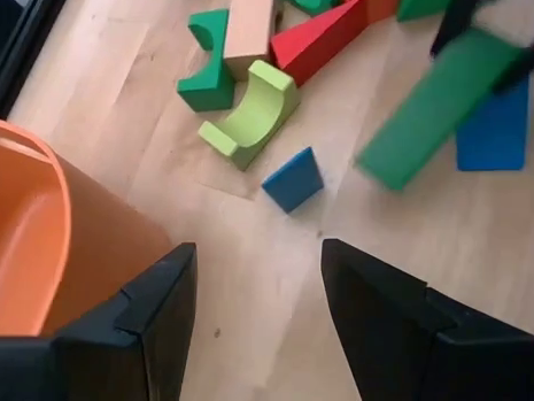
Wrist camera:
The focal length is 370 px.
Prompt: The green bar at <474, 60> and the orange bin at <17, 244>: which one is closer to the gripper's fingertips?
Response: green bar

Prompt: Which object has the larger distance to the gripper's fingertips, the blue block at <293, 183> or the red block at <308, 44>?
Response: red block

